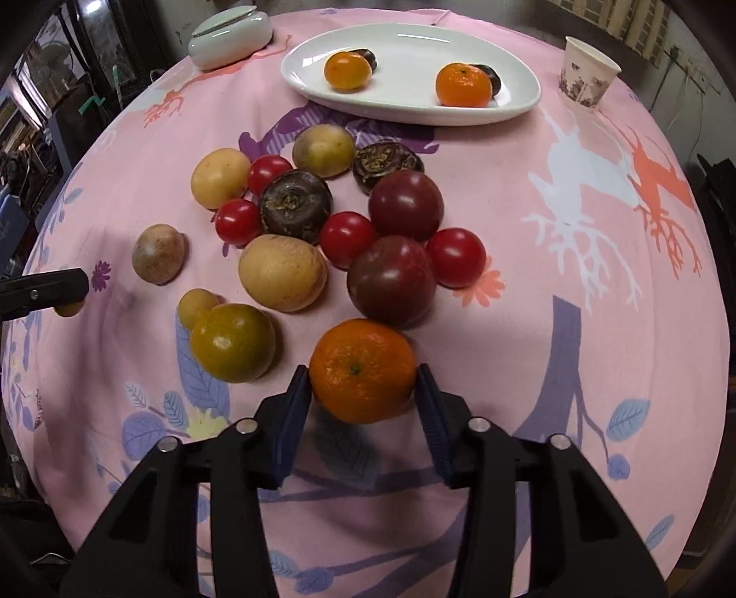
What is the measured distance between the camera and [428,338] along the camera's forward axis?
0.449 ft

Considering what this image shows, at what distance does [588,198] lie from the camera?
6.20 inches

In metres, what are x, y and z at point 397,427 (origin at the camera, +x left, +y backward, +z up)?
(-0.015, -0.124, -0.060)

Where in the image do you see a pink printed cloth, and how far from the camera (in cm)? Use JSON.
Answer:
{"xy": [574, 322], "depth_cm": 13.2}

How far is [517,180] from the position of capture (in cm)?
16.7

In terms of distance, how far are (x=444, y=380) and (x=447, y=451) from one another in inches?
2.44

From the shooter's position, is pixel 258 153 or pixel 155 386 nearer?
pixel 155 386

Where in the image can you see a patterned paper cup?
(587, 74)

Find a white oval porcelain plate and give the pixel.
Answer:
(414, 104)

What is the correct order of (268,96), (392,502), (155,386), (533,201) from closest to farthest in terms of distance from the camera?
(392,502) → (155,386) → (533,201) → (268,96)

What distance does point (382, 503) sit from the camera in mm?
111

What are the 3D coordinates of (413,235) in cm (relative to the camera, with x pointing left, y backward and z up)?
(-2.3, -13.1, 3.1)

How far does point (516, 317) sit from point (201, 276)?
7.40 inches

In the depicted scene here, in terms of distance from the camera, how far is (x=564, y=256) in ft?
0.476

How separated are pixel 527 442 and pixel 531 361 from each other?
2.75 inches

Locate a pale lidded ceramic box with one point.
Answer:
(228, 39)

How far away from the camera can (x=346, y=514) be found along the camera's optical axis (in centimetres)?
11.0

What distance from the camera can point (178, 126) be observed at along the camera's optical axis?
22.0cm

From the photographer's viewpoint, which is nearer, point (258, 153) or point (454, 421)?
point (454, 421)

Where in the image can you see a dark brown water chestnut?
(492, 77)

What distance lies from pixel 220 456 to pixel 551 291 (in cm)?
17.4

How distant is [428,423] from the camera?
0.303 feet
